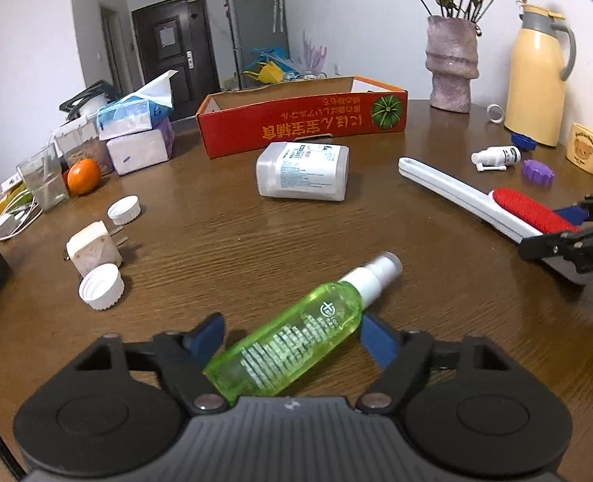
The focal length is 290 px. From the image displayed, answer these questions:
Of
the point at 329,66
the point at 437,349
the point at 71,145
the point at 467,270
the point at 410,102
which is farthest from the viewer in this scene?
the point at 329,66

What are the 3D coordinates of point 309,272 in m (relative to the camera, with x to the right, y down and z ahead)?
(0.009, 0.022, 0.205)

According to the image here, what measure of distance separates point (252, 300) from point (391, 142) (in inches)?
12.97

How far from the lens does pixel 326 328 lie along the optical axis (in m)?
0.134

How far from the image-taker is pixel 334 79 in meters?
0.564

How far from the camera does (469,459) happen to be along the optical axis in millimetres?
34

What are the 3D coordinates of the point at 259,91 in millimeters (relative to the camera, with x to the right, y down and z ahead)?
(-79, -320, 554)

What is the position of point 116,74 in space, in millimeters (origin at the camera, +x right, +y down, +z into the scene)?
(-2231, -2090, 2602)

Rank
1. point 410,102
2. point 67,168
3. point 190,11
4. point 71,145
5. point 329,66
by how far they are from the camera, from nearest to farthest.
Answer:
point 71,145
point 67,168
point 410,102
point 329,66
point 190,11

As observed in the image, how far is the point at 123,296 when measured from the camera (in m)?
0.201

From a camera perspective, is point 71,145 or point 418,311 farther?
point 71,145

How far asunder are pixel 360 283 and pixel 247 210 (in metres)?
0.158

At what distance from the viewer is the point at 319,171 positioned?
0.824ft

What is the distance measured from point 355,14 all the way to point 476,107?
1091 mm

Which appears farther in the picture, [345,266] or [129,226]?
[129,226]

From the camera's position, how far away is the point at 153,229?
270 millimetres

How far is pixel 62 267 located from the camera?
238 millimetres

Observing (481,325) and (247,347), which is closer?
(247,347)

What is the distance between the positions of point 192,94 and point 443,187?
4.727m

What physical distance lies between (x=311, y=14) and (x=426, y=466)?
2.530 meters

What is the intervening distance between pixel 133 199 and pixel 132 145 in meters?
0.158

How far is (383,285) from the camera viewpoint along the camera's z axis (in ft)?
0.540

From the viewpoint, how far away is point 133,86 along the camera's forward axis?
10.178 feet
